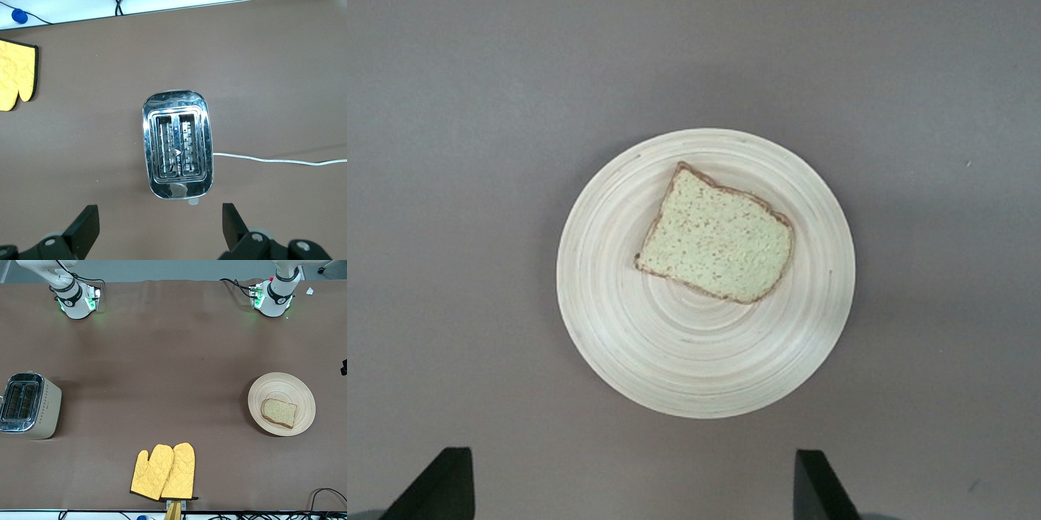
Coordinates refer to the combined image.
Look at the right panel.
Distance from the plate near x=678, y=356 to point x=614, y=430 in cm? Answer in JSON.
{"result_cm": 12.7}
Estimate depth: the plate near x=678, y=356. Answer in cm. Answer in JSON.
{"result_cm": 59.1}
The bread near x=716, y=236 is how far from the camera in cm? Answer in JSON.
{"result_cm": 55.5}
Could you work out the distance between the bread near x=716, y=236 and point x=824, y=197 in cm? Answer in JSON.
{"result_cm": 11.1}
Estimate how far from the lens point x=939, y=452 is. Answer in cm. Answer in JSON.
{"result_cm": 64.7}
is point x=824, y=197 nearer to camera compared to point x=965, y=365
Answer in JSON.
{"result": true}
